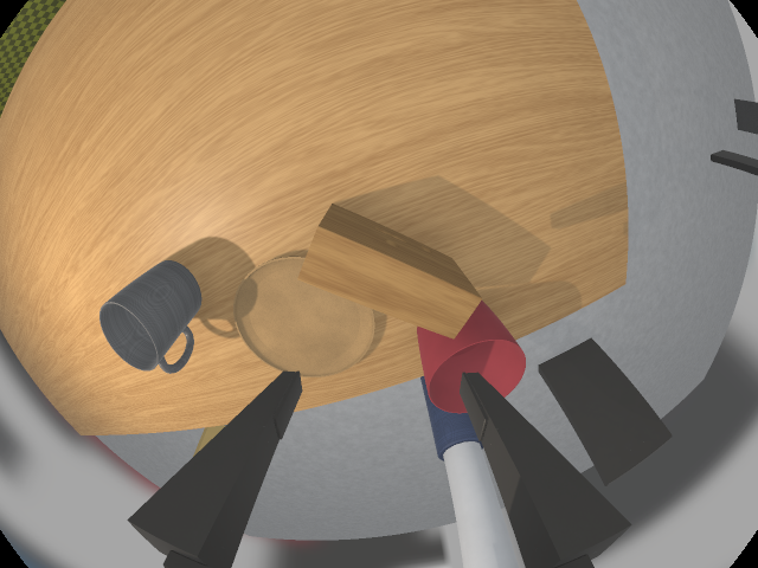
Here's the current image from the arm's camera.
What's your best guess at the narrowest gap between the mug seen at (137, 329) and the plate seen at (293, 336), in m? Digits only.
0.05
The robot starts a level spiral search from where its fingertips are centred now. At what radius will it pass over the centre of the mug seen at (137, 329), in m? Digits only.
0.25
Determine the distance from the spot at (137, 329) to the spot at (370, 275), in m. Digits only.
0.28
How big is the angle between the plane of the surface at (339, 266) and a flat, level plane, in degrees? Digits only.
0
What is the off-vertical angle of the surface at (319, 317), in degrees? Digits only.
90
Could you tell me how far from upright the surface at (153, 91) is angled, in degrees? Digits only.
90
